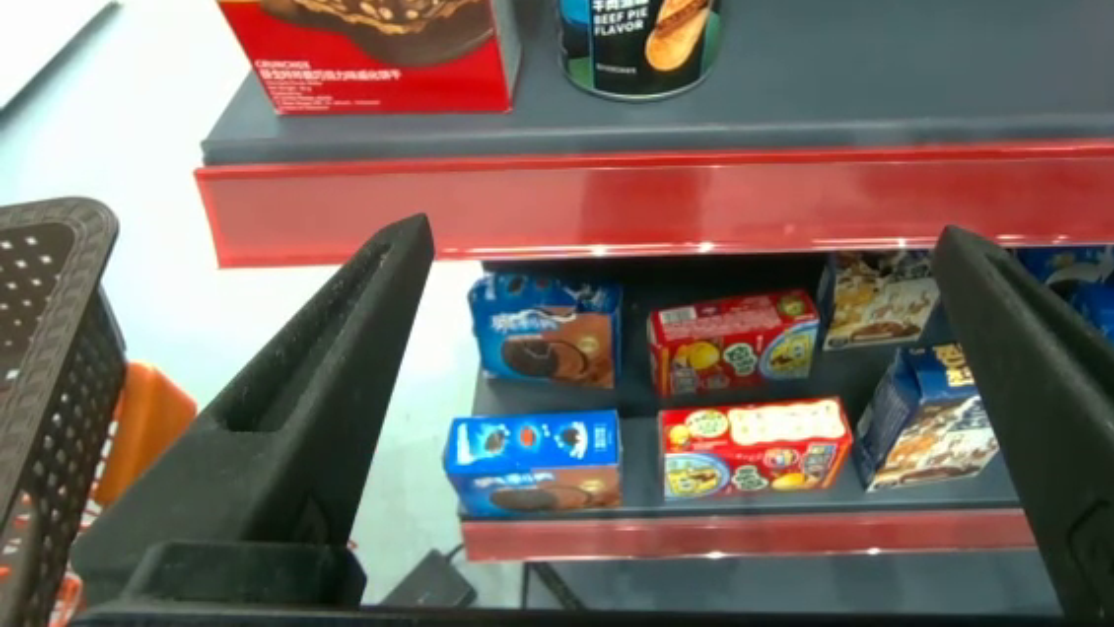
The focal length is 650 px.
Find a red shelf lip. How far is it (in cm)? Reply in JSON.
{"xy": [641, 204], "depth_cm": 25.0}
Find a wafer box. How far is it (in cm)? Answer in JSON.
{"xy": [365, 6], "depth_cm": 22.3}
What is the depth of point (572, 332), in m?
0.57
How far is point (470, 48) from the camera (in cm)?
23.7
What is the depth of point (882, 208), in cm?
25.1
